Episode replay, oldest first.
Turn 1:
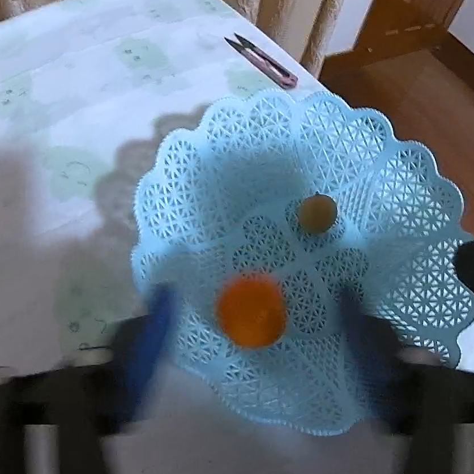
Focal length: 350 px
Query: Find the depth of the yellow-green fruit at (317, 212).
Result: 23 cm
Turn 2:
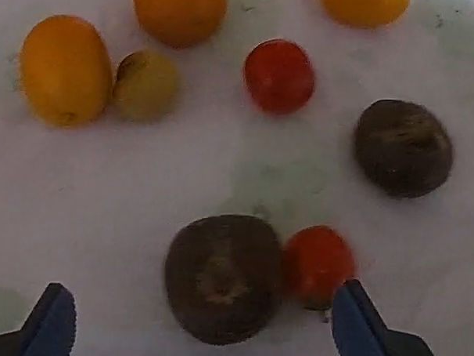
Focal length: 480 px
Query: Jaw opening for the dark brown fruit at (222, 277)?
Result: 4 cm
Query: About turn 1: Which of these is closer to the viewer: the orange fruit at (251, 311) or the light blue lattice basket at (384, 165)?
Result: the orange fruit
